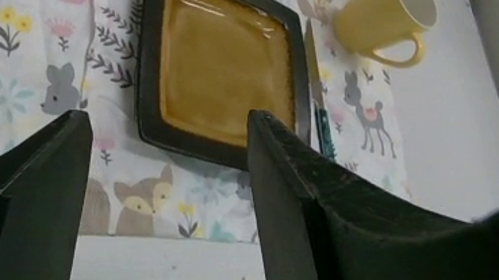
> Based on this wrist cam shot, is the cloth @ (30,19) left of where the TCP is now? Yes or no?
yes
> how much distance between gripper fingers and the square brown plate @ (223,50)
38.5 cm
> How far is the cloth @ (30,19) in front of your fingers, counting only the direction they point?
21.4 cm
